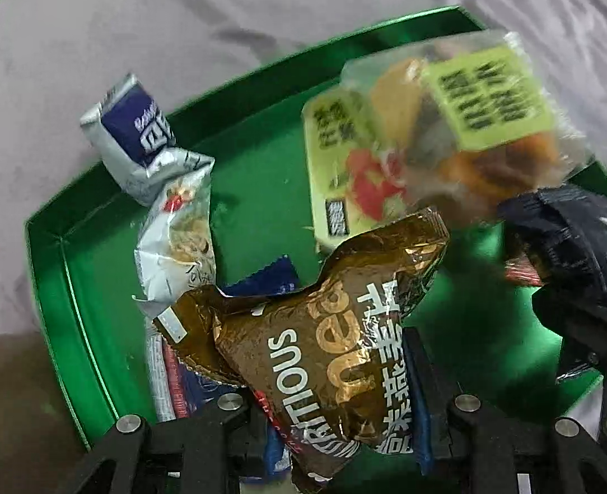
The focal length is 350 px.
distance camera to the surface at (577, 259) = 9.6 cm
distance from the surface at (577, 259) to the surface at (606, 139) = 14.1 cm
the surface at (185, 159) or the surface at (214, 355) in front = the surface at (214, 355)
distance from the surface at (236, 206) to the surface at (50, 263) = 12.6 cm
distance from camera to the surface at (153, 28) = 20.7 cm
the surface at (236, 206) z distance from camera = 17.0 cm
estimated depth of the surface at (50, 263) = 16.9 cm
